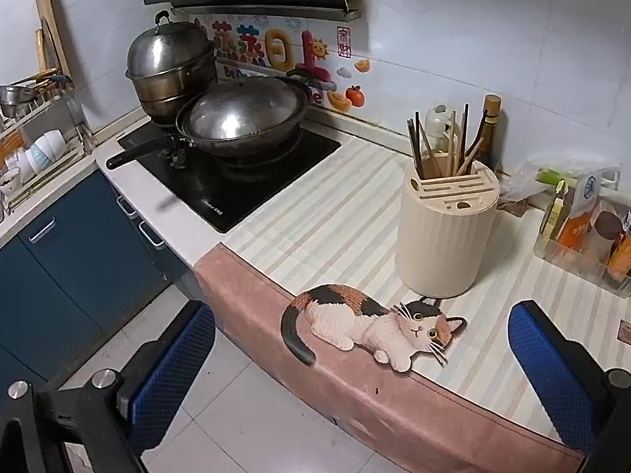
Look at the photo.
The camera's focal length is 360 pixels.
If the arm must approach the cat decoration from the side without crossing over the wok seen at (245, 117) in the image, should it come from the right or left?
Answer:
right
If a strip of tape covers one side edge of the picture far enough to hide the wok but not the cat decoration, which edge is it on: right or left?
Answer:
left
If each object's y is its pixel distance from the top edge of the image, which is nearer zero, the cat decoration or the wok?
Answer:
the wok
